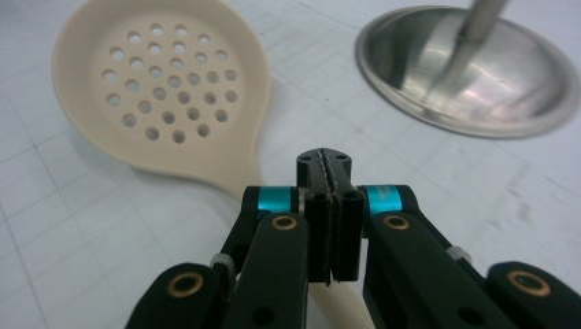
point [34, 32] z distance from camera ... 0.235 metres
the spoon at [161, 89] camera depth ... 0.160 metres
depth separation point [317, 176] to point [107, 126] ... 0.062 metres
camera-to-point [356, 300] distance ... 0.119 metres
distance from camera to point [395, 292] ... 0.055 metres
